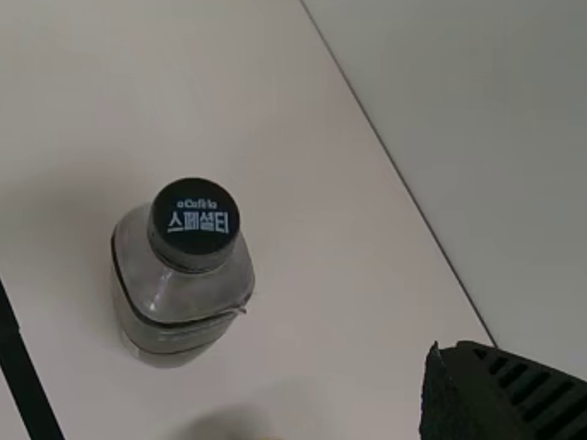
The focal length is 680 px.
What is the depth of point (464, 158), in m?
0.46
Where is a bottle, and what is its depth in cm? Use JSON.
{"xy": [178, 278], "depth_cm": 30.7}
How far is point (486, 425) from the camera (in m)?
0.09
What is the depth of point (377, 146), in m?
0.52
